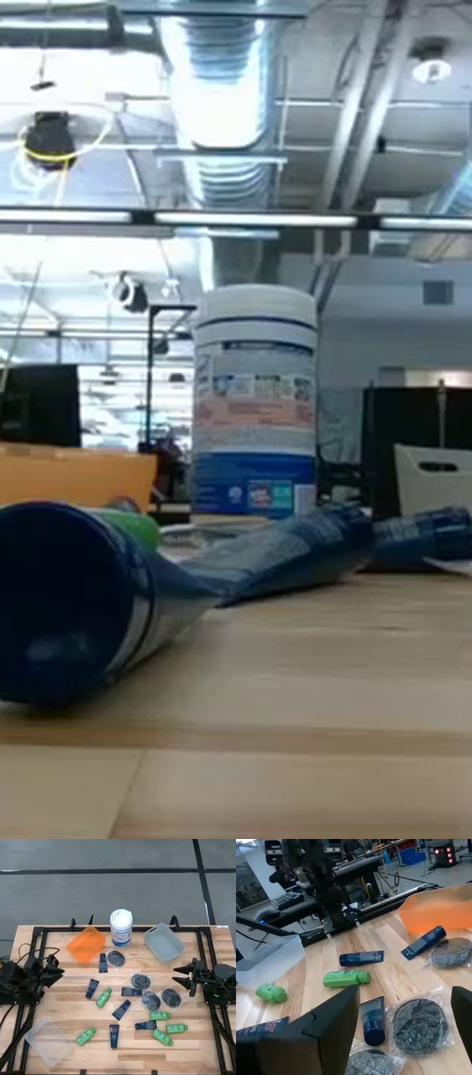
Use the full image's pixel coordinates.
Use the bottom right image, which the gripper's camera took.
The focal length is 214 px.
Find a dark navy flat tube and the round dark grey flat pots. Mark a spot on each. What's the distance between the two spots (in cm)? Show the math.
Dark navy flat tube: pixel (371, 1019), depth ~ 30.3 cm
Round dark grey flat pots: pixel (418, 1023), depth ~ 29.4 cm
Difference in the image plane ~ 6.5 cm
Depth difference = 30.3 - 29.4 = 0.9 cm
Distance = sqrt(difference in the image plane**2 + depth difference**2) = sqrt(6.5**2 + 0.9**2) = 6.6 cm
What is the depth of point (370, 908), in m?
0.80
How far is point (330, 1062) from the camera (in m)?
0.07
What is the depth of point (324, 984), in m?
0.45
